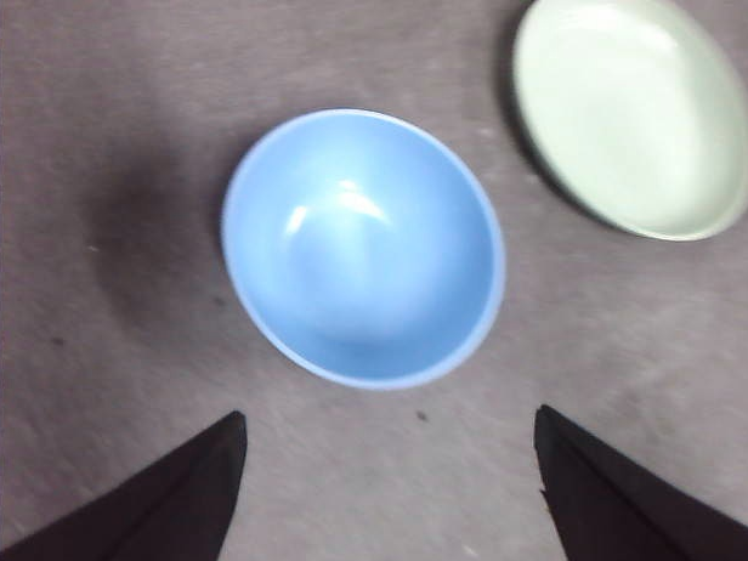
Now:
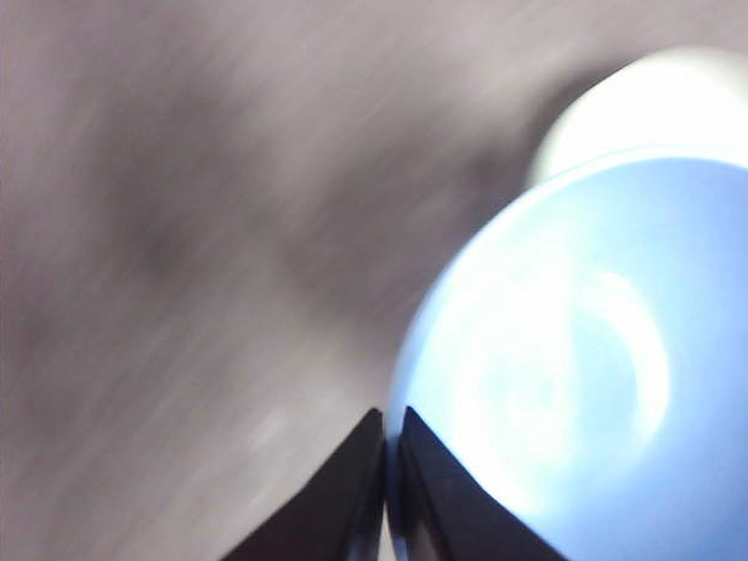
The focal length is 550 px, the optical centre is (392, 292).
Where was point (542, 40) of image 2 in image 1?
out of view
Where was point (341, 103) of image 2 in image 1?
out of view
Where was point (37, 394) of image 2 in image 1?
[145, 146]
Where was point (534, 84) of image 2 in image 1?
out of view
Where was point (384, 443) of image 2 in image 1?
on the gripper
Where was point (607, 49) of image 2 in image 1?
out of view
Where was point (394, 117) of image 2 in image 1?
out of view
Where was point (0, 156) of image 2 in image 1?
out of view
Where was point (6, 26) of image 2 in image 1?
out of view
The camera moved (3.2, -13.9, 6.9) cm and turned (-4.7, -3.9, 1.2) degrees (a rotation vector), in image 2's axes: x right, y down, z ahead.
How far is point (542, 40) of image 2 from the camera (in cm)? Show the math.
Match in image 1: out of view, so can't triangulate
Estimated depth: about 31.3 cm
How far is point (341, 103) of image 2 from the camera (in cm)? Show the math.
Match in image 1: out of view, so can't triangulate
Estimated depth: about 27.7 cm
